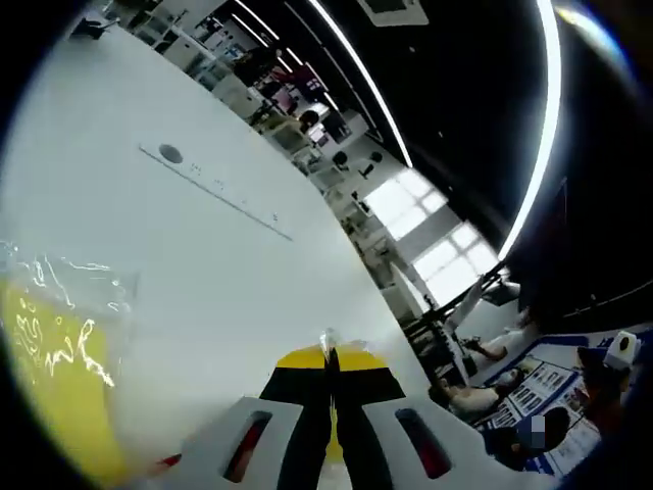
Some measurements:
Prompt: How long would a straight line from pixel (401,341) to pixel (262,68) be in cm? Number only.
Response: 272.8

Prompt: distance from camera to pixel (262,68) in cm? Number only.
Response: 173.7

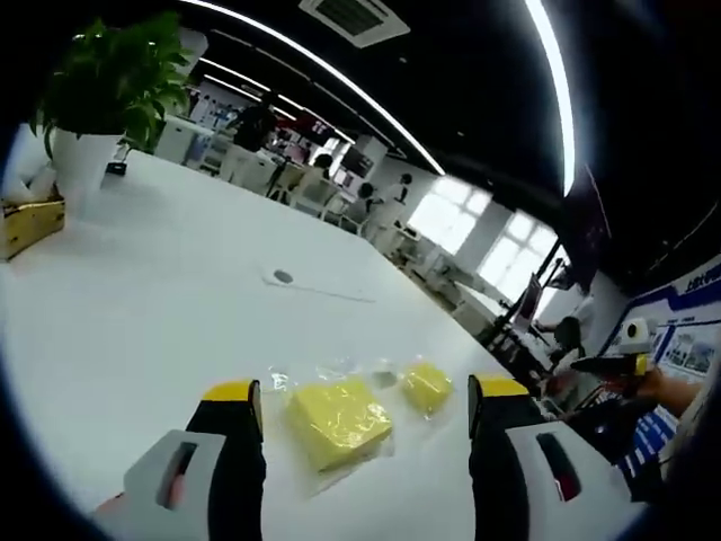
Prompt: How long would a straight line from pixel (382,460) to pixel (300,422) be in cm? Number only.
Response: 10.6

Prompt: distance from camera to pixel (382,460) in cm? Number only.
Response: 19.4

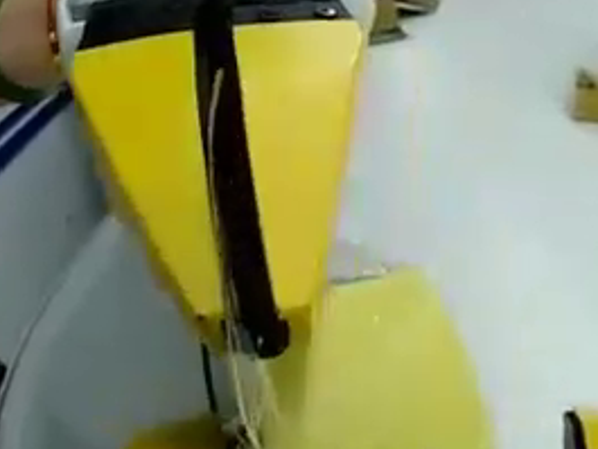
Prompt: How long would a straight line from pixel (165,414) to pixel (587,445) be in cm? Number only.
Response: 37.8

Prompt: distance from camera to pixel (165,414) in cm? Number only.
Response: 38.8

